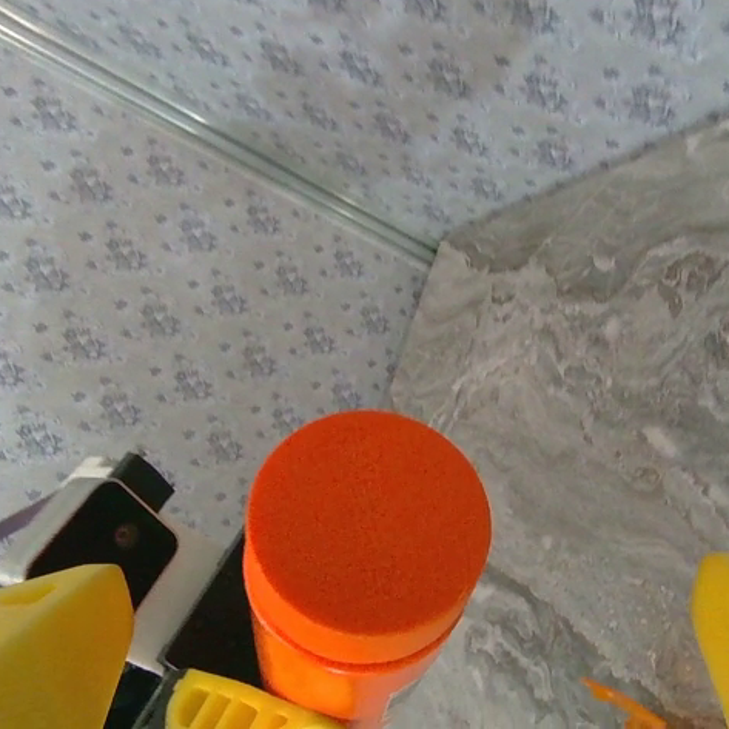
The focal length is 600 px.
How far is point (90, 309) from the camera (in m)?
0.694
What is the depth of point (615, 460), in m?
0.417
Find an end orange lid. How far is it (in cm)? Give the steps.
Pixel: (369, 521)
Opposite edges: (306, 649), (419, 423)
Span in the image = sqrt((419 - 306)^2 + (649 - 423)^2) = 253 px
Actual span: about 4.9 cm
Distance = focal length * actual span / span in the image = 600 * 4.9 / 253 = 11.6 cm
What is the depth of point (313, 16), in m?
0.514
